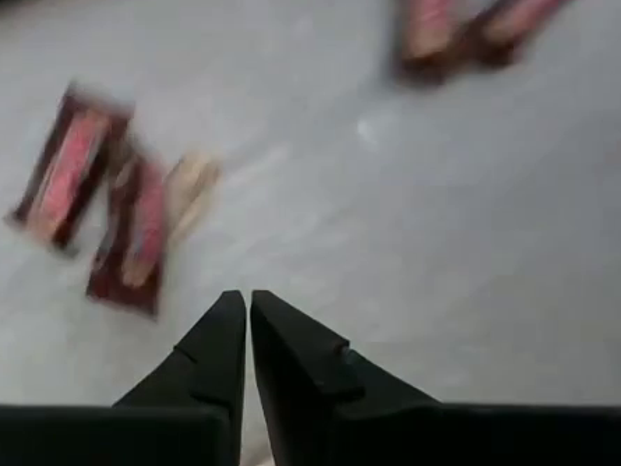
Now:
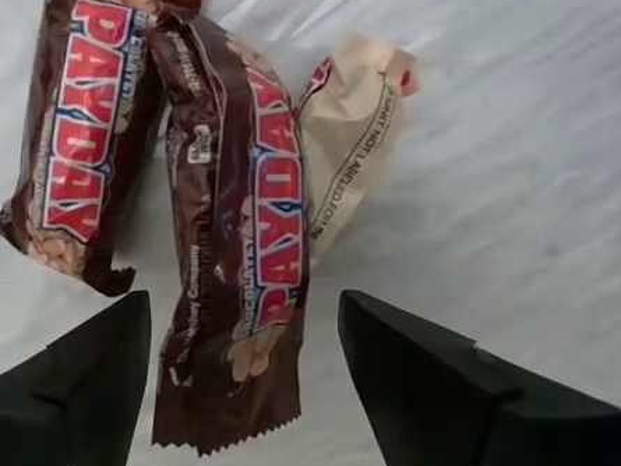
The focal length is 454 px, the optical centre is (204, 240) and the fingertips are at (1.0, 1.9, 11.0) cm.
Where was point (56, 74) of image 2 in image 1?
[59, 144]
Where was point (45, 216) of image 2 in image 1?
[40, 210]
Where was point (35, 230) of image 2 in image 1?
[32, 217]
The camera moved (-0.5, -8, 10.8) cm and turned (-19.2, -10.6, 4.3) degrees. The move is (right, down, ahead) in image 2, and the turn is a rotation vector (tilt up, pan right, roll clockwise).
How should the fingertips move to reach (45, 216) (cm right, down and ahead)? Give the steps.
In image 1: (40, 210)
Lens distortion: small
With the camera's turn undone = (40, 210) rotated by (19.2, 10.6, -4.3) degrees = (114, 63)
Disparity in y = 63 - 216 = -153 px
Pixels from centre = 63 - 240 = -177 px
Depth = (focal length × move down - pixels from centre × move ahead) / disparity = (454 × (-8) - (-177) × 10.8) / (-153) = (-3632 - (-1911.6)) / (-153) = -1720.4 / (-153) = 11.2 cm
Right of the camera = (x - centre x) × depth / focal length = (45 - 204) × 11.2 / 454 = -3.9 cm
Down from the camera = (y - centre y) × depth / focal length = (216 - 240) × 11.2 / 454 = -0.6 cm
From the fingertips = (right, down, depth) - fingertips = (-3.9, -0.6, 11.2) - (1.0, 1.9, 11.0) = (-4.9, -2.5, 0.2) cm
Would closing now pinch that exact spot? no
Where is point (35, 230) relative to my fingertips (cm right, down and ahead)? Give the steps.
In image 1: (32, 217)
Lens distortion: small
With the camera's turn undone = (32, 217) rotated by (19.2, 10.6, -4.3) degrees = (108, 72)
Disparity in y = 72 - 230 = -158 px
Pixels from centre = 72 - 240 = -168 px
Depth = (focal length × move down - pixels from centre × move ahead) / disparity = (454 × (-8) - (-168) × 10.8) / (-158) = (-3632 - (-1814.4)) / (-158) = -1817.6 / (-158) = 11.5 cm
Right of the camera = (x - centre x) × depth / focal length = (35 - 204) × 11.5 / 454 = -4.3 cm
Down from the camera = (y - centre y) × depth / focal length = (230 - 240) × 11.5 / 454 = -0.3 cm
From the fingertips = (right, down, depth) - fingertips = (-4.3, -0.3, 11.5) - (1.0, 1.9, 11.0) = (-5.3, -2.2, 0.5) cm
Would closing now pinch that exact spot? no
